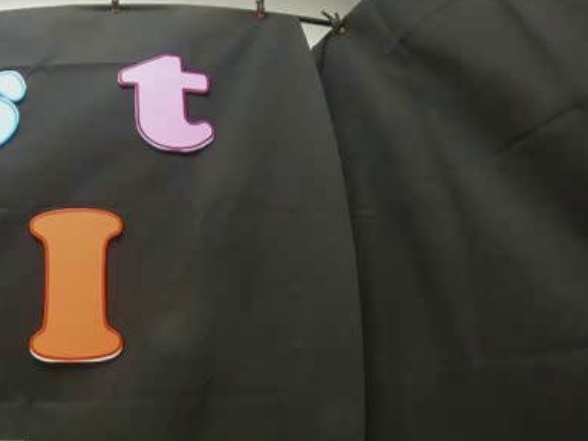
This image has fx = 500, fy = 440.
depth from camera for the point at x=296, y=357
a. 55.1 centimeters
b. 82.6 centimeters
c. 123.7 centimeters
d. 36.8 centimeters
b
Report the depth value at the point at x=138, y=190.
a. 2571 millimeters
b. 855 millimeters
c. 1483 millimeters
b
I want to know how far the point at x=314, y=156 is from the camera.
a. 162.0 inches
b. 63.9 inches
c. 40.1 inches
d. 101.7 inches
c
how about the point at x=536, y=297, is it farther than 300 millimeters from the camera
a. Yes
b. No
a
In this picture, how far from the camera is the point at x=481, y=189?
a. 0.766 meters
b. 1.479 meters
a
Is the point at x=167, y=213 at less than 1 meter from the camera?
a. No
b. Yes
b
